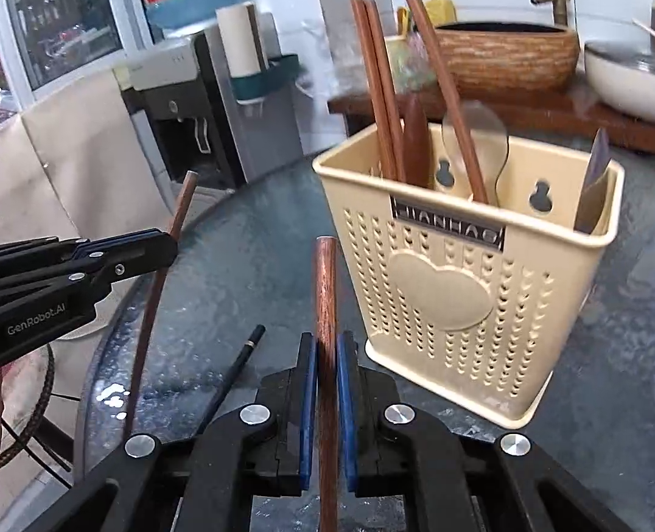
<question>For pixel <327, 166> and pixel <46, 388>, whose distance to the camera is larger? Answer in a sentence.</question>
<answer>In terms of distance to the camera, between pixel <327, 166> and pixel <46, 388> the larger belongs to pixel <46, 388>.</answer>
<question>Say the depth of pixel <199, 267>. Tell me briefly.</question>
<answer>In camera coordinates, pixel <199, 267> has a depth of 16.1 inches.</answer>
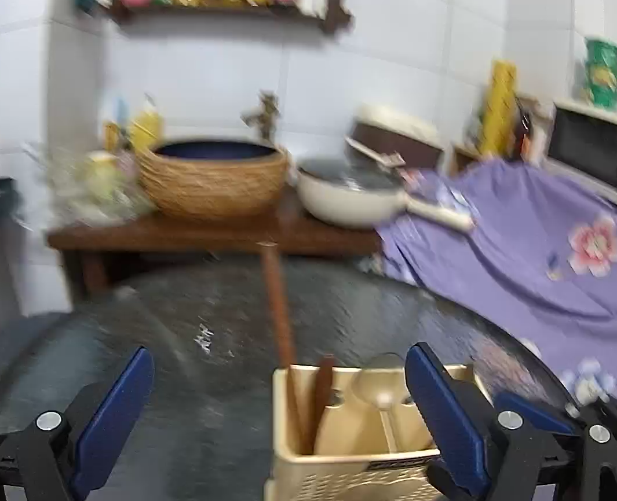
<question>For pixel <103, 419> and pixel <70, 184>, whose distance to the camera is larger? Answer in a sentence.</question>
<answer>In terms of distance to the camera, between pixel <103, 419> and pixel <70, 184> the larger belongs to pixel <70, 184>.</answer>
<question>Say the depth of pixel <429, 110>. Tell me briefly.</question>
<answer>In camera coordinates, pixel <429, 110> has a depth of 47.3 inches.</answer>
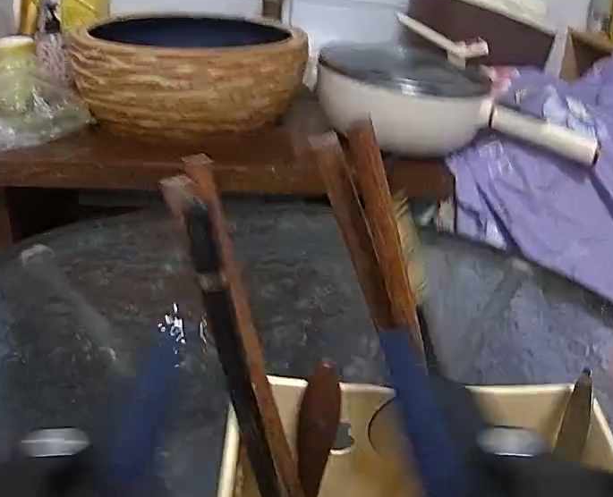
<question>For pixel <416, 208> and pixel <317, 209>, whose distance to the camera is larger? Answer in a sentence.</question>
<answer>In terms of distance to the camera, between pixel <416, 208> and pixel <317, 209> the larger belongs to pixel <416, 208>.</answer>
<question>Say the depth of pixel <524, 5>. Tell me briefly.</question>
<answer>In camera coordinates, pixel <524, 5> has a depth of 36.0 inches.</answer>
